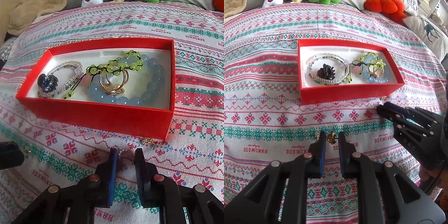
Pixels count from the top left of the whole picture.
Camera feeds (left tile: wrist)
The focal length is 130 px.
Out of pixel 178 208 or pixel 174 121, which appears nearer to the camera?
pixel 178 208

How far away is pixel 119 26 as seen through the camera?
262mm

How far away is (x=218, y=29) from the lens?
0.618 ft

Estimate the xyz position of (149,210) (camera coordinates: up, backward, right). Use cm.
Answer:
(-8.5, -8.9, 3.0)

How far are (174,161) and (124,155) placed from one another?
0.158ft

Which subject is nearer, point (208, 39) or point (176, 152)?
point (176, 152)

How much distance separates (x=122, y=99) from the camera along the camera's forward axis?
0.116 metres

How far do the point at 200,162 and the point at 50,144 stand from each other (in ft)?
0.545

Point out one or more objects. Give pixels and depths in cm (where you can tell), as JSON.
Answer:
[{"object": "red box", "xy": [104, 117], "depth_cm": 11.5}, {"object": "small silver ring", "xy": [126, 154]}, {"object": "gold trinket", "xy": [149, 141], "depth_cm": 12.8}]

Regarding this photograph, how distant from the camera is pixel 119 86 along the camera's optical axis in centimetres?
12.3

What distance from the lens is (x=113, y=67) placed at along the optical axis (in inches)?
4.26

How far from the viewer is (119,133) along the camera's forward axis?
14.0 cm

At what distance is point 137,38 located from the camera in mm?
132

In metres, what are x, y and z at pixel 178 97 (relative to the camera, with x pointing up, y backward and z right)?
(0.019, -0.148, 0.080)

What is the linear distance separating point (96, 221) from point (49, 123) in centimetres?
13.5

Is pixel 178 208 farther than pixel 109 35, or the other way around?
pixel 109 35

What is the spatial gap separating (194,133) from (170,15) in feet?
0.939

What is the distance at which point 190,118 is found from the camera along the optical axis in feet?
0.419
